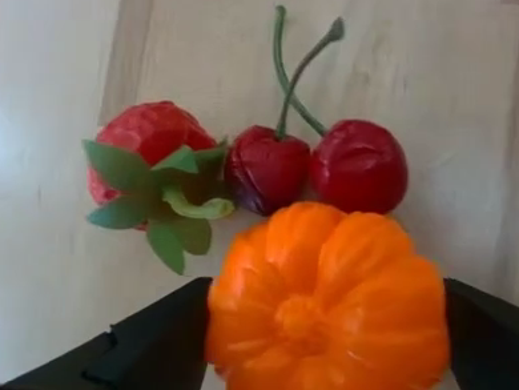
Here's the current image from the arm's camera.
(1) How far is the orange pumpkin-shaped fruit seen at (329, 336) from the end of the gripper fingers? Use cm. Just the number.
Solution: 2.4
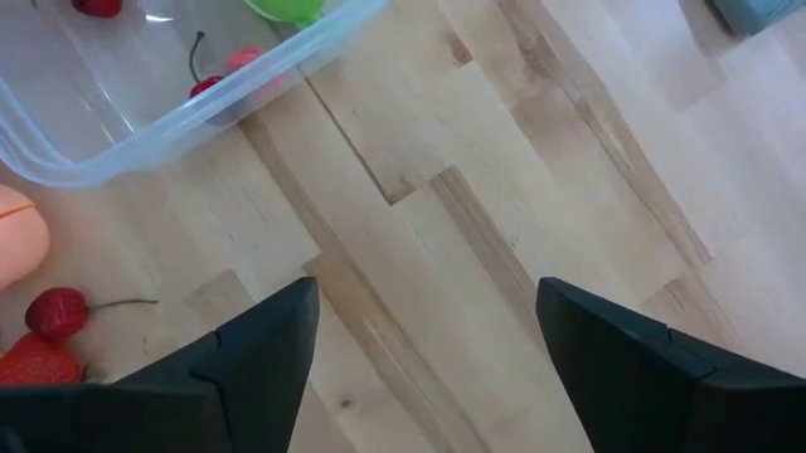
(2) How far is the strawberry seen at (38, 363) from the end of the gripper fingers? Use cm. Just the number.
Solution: 19.3
